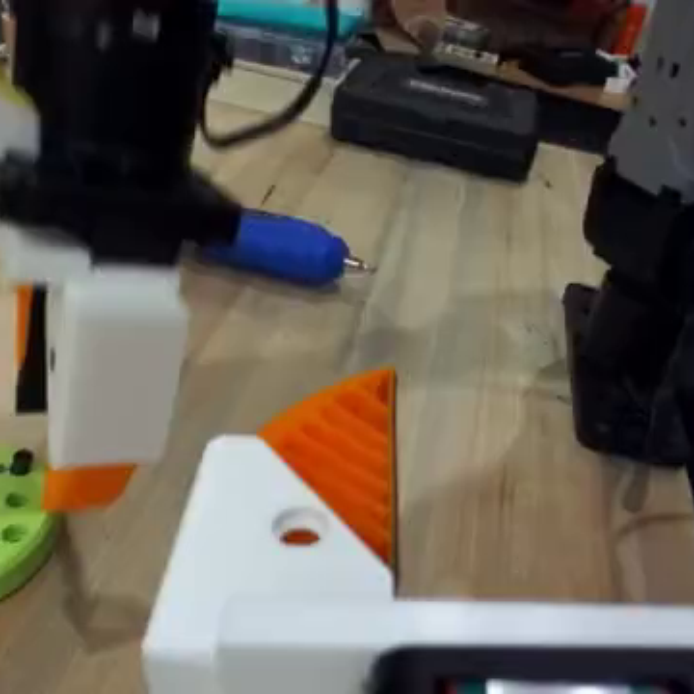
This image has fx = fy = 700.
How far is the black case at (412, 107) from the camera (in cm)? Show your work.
Physical span ≈ 22.8 cm
Opposite edges: (335, 89), (536, 137)
Span in pixels = √((536 - 335)² + (137 - 89)²) = 207 px
Distance from the camera = focal length × physical span / span in pixels = 700 × 22.8 / 207 = 77.1 cm
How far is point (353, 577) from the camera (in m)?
0.098
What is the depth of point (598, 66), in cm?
138.5
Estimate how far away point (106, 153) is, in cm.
18.9
